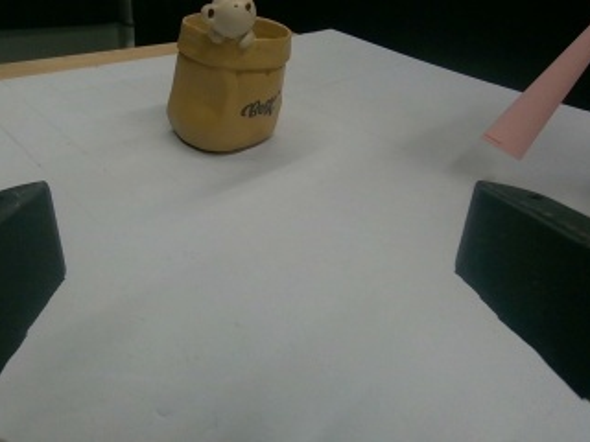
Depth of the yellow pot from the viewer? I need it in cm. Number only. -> 25.7
